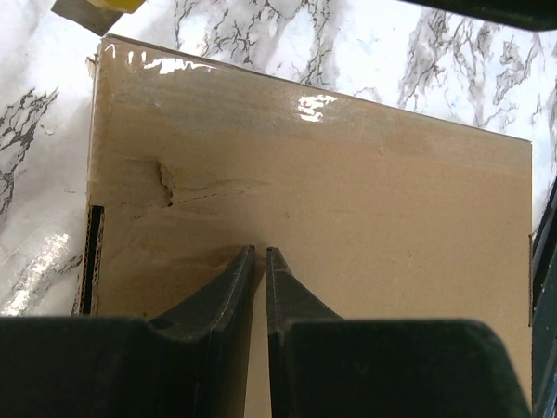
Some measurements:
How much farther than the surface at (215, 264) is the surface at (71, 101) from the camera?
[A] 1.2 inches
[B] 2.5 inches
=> [A] 1.2 inches
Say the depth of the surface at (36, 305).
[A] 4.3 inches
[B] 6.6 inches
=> [B] 6.6 inches
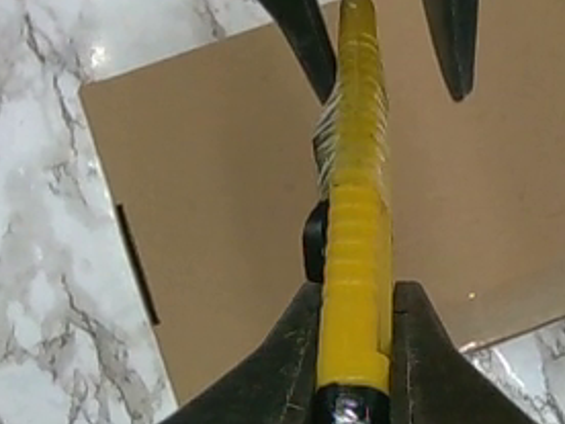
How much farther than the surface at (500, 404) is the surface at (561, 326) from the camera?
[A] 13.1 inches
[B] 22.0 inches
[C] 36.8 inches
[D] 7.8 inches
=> [A] 13.1 inches
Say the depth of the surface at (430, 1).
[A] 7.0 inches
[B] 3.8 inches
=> [A] 7.0 inches
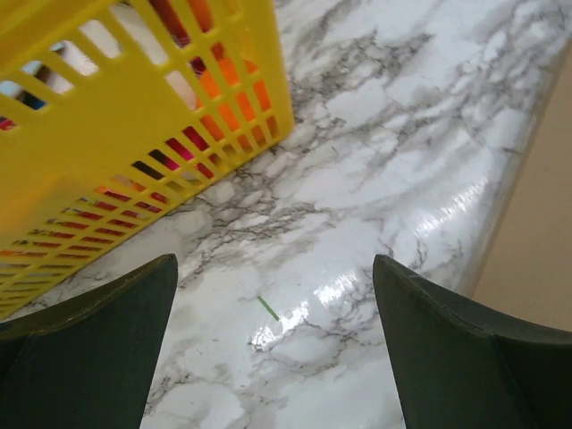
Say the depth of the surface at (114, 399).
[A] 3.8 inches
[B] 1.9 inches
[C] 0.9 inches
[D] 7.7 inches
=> [A] 3.8 inches
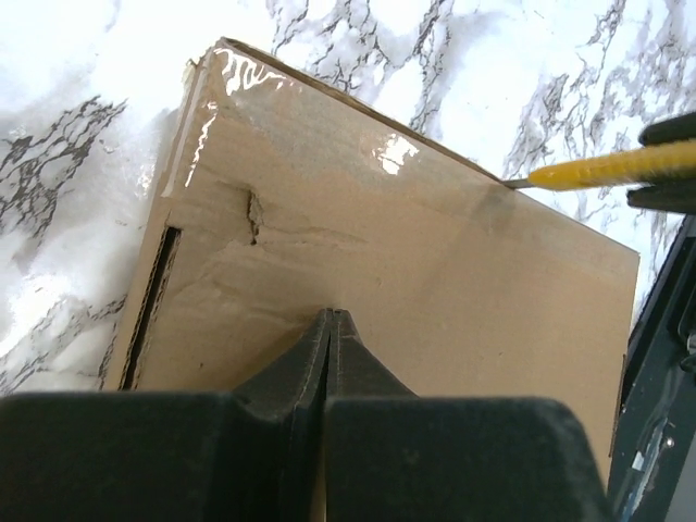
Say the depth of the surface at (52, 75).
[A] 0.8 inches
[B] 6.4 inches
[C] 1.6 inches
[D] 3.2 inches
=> [B] 6.4 inches
